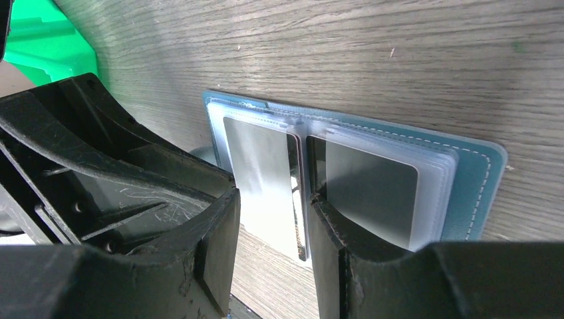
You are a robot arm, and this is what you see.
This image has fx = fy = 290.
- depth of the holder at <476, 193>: 9.9 cm
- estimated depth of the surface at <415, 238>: 11.8 cm
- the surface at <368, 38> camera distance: 10.2 cm
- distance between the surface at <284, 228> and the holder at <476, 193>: 10.8 cm
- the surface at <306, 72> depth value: 12.6 cm
